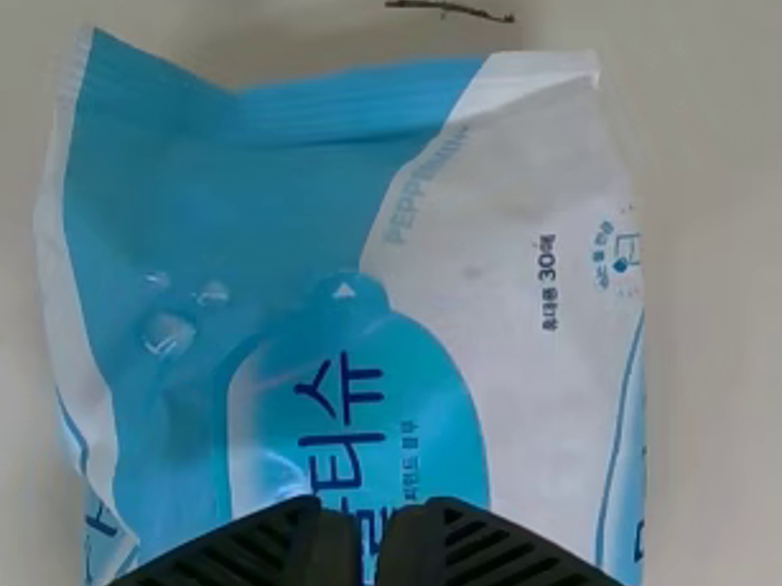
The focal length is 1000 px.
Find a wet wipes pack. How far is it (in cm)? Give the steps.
Position in the image: (352, 289)
Opposite edges: (44, 311), (640, 308)
Apparent size = sqrt((640 - 44)^2 + (311 - 308)^2) = 596 px
Actual size: about 9.0 cm
Distance from the camera = focal length * actual size / apparent size = 1000 * 9.0 / 596 = 15.1 cm
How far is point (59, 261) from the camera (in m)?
0.140
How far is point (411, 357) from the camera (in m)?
0.150
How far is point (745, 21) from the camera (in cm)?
17.5
